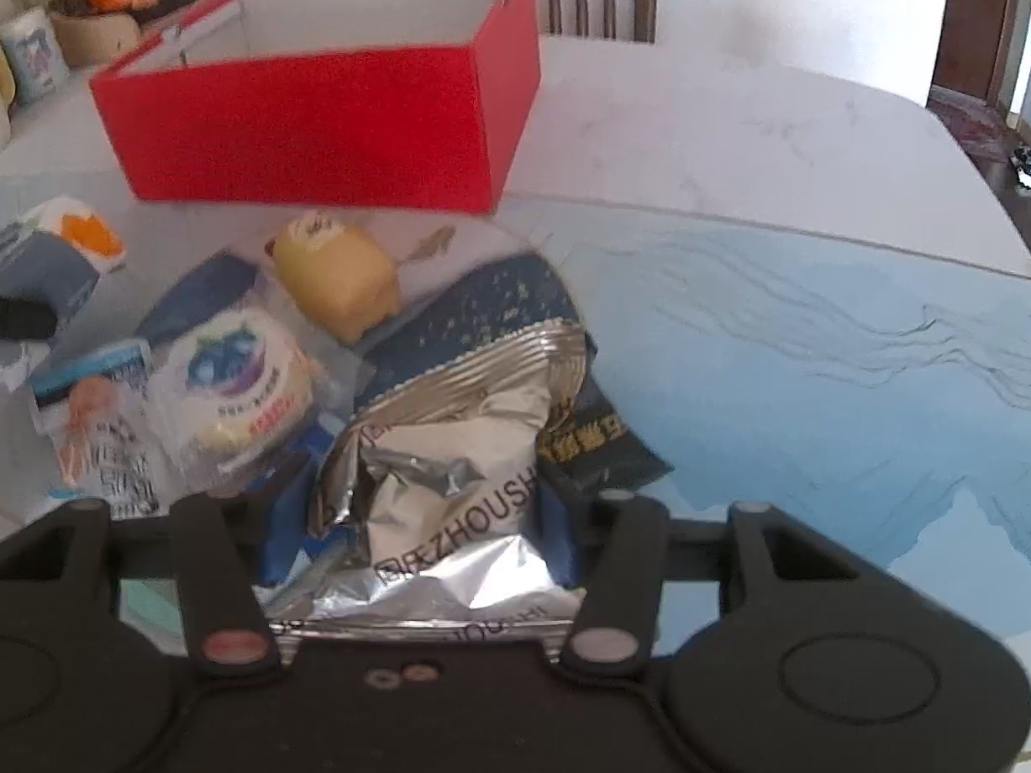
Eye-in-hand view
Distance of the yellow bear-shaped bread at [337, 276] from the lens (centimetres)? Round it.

It's 28 cm away.

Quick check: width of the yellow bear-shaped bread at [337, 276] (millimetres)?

About 48 mm, judging by the image.

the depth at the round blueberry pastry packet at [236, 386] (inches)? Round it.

Roughly 9 in from the viewpoint.

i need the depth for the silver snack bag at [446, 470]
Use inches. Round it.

Somewhere near 5 in.

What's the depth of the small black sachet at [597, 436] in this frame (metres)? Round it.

0.21 m from the camera.

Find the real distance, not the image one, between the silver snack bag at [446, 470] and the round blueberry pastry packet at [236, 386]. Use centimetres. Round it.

Estimated: 14 cm.

